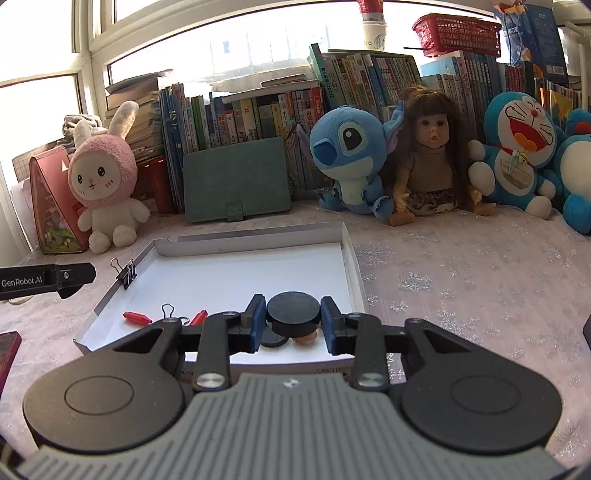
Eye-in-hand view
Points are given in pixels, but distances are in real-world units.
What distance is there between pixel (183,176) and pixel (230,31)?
49.6 centimetres

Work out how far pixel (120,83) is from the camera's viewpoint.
47.5 centimetres

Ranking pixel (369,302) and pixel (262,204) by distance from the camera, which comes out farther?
pixel (262,204)

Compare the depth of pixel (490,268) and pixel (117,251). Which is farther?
pixel (117,251)

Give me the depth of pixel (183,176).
53.5 centimetres

